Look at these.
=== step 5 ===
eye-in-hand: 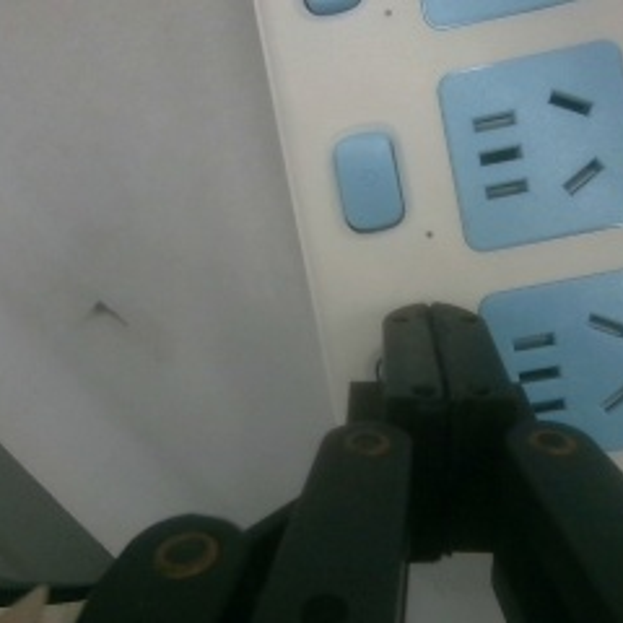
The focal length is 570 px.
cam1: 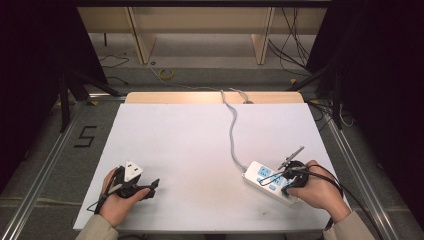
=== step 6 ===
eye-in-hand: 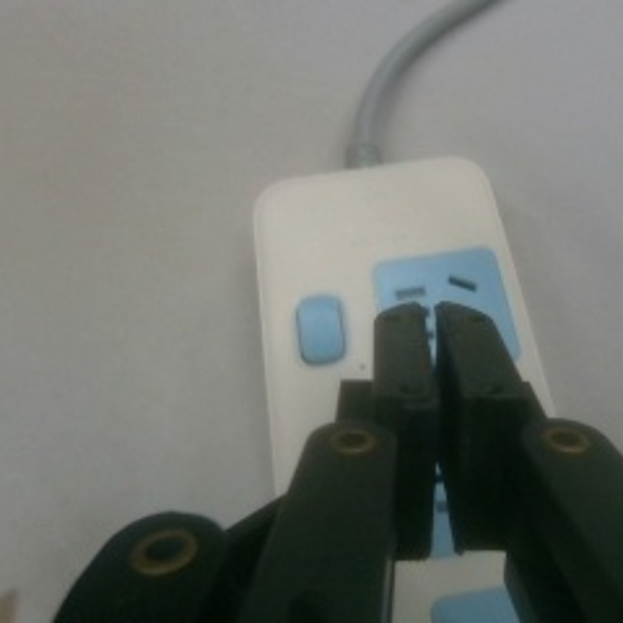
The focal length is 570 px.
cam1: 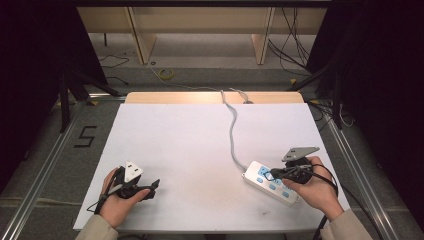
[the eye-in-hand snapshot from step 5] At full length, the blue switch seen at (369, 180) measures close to 1.8 cm.
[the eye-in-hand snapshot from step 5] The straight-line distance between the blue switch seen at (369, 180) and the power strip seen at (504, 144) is 2.6 cm.
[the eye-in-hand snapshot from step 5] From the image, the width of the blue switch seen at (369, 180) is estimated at 1.1 cm.
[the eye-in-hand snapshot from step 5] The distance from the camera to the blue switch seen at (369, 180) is 10.6 cm.
